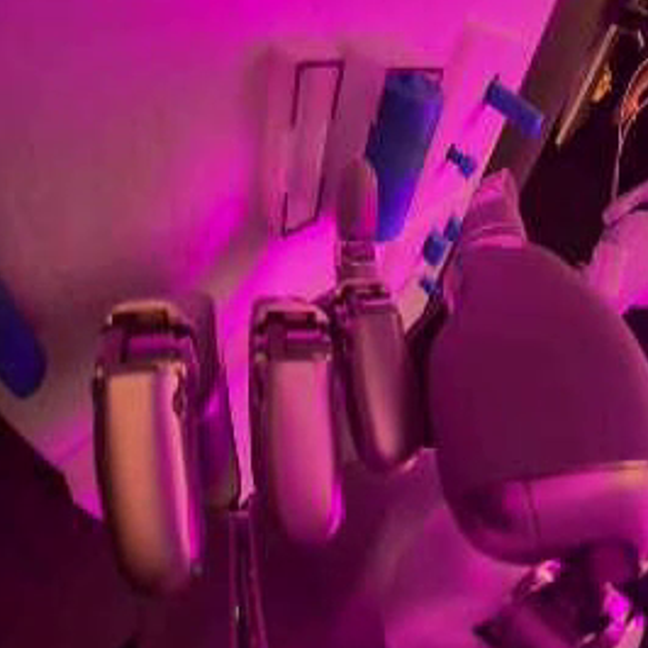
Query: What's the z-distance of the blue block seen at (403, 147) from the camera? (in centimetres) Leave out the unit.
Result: 11.5
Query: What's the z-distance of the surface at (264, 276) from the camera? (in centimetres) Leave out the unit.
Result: 15.0
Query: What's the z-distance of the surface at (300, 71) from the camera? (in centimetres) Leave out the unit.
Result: 8.4
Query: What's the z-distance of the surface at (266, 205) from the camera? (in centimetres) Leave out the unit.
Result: 12.3
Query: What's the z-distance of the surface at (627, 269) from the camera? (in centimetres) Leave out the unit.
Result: 23.6
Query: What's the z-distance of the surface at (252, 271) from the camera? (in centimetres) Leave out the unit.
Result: 14.2
